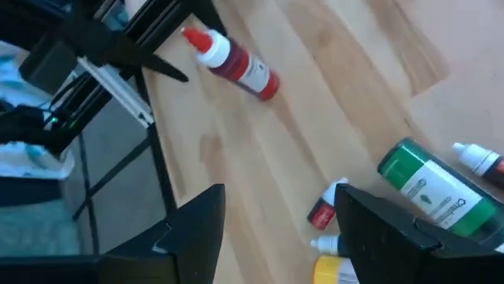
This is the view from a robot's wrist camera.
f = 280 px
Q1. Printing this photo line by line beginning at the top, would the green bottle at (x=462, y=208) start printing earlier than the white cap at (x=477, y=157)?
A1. No.

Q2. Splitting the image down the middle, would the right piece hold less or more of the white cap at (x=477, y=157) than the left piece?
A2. More.

